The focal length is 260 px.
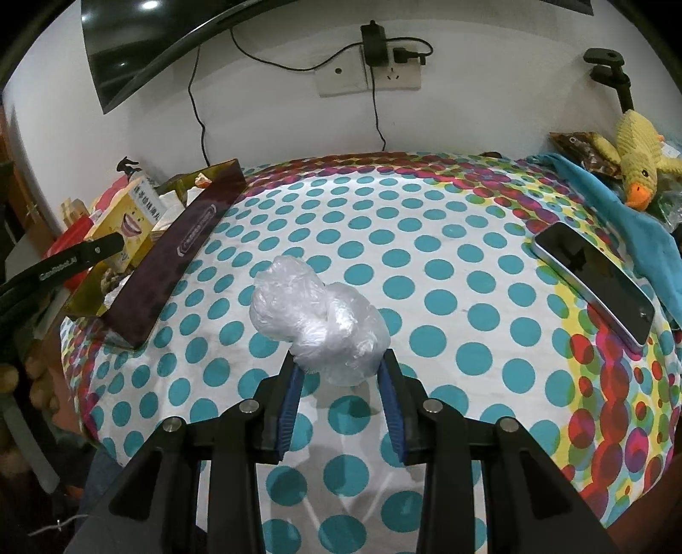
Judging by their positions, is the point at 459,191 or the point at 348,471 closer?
the point at 348,471

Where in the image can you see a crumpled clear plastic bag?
[316,315]

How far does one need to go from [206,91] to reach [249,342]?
0.530 meters

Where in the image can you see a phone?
(593, 272)

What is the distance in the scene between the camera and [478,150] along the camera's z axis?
0.362 m

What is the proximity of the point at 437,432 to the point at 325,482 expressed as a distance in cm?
8.6

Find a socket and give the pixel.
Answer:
(367, 73)

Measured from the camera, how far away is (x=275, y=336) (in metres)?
0.113

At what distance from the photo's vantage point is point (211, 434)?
68mm

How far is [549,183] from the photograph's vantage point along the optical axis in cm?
27.9

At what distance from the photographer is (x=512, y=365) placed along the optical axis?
135 millimetres

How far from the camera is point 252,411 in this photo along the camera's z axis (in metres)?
0.075

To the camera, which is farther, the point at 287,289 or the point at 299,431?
the point at 299,431

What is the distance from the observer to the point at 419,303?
0.607 feet

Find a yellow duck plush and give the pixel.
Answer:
(635,165)

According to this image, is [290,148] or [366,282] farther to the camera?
[290,148]

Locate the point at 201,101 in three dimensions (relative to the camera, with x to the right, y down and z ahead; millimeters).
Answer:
(-296, -402, 392)

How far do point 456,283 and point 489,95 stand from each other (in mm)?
352

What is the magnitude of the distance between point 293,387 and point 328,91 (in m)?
0.453

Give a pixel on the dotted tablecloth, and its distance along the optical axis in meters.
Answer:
(426, 239), 0.232 meters

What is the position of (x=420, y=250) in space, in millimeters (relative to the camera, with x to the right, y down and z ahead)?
(71, -35, 223)

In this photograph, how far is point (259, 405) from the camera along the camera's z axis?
0.259 feet

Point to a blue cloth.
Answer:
[639,222]
